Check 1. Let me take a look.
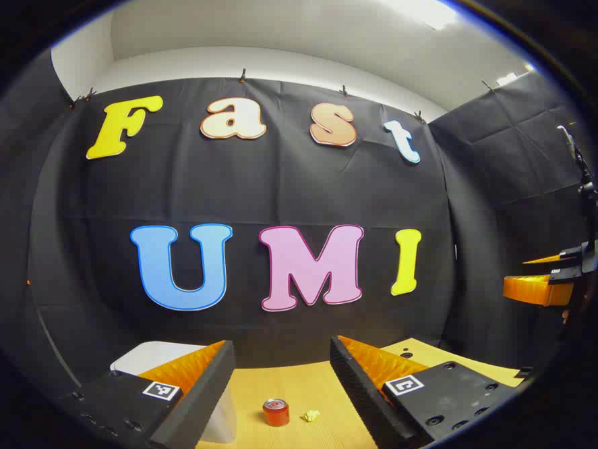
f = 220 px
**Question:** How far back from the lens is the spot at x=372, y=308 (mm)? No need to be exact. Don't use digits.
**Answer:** seven hundred forty-four millimetres

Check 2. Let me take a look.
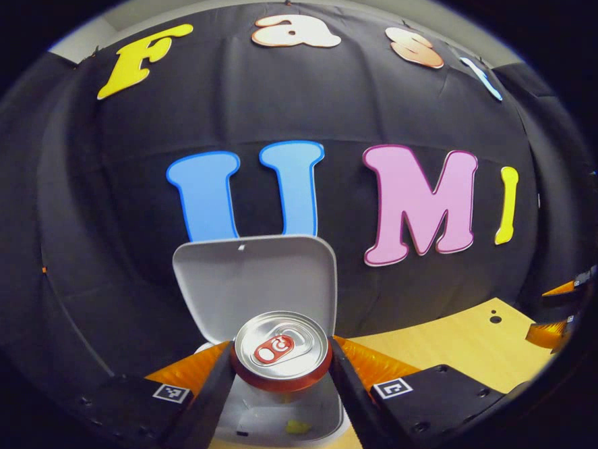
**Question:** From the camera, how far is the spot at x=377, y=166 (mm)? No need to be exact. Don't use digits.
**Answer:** four hundred forty millimetres

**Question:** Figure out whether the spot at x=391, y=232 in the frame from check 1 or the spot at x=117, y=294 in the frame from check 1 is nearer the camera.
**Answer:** the spot at x=117, y=294 in the frame from check 1

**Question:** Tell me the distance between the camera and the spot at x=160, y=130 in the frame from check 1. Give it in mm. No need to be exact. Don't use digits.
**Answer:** six hundred nineteen millimetres

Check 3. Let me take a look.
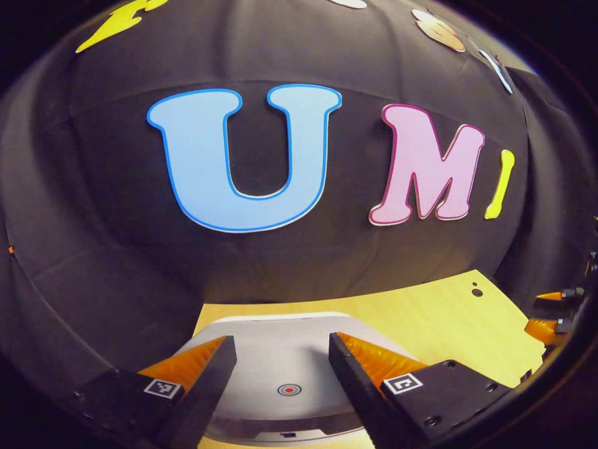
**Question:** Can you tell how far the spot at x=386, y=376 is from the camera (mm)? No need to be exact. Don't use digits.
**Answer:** seventy-three millimetres

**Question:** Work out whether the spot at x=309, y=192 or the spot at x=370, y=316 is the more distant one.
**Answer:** the spot at x=370, y=316

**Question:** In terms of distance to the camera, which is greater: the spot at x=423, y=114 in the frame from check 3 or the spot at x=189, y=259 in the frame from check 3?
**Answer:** the spot at x=189, y=259 in the frame from check 3

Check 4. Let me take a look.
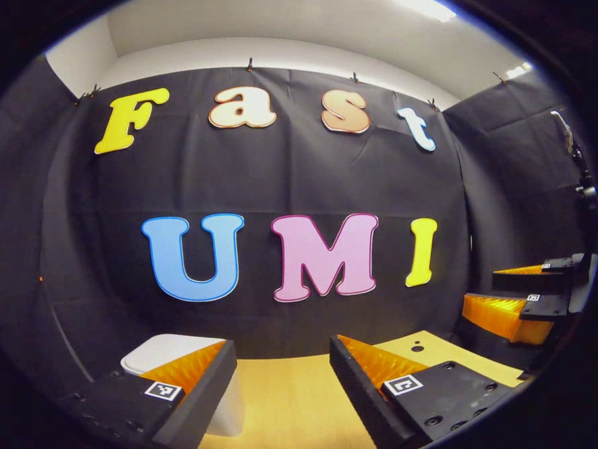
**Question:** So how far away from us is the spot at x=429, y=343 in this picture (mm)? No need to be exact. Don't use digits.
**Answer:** six hundred seventy-four millimetres

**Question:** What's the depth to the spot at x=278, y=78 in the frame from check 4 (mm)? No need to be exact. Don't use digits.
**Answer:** seven hundred eleven millimetres

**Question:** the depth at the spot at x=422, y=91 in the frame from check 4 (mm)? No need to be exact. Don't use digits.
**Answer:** nine hundred forty-three millimetres

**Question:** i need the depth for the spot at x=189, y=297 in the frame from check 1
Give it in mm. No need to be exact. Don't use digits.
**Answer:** five hundred ninety-one millimetres

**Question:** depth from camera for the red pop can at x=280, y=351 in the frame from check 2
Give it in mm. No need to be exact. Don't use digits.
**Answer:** one hundred six millimetres

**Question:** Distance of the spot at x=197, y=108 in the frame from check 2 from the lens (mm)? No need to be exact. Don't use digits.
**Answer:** three hundred ninety-four millimetres

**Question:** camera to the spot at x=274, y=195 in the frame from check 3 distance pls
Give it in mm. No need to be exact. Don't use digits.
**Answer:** four hundred fourteen millimetres

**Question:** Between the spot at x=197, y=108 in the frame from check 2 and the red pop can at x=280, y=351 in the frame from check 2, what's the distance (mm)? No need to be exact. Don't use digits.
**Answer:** five hundred thirty-five millimetres

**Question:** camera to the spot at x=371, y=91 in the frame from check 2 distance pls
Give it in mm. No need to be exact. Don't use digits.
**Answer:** four hundred seven millimetres

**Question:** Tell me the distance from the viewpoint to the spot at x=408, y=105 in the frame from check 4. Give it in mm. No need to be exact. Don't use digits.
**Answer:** eight hundred forty-one millimetres

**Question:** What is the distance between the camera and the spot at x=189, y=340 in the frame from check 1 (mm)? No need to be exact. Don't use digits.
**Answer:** five hundred eighty-four millimetres

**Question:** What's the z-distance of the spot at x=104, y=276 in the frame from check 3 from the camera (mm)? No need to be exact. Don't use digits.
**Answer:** three hundred ninety-two millimetres

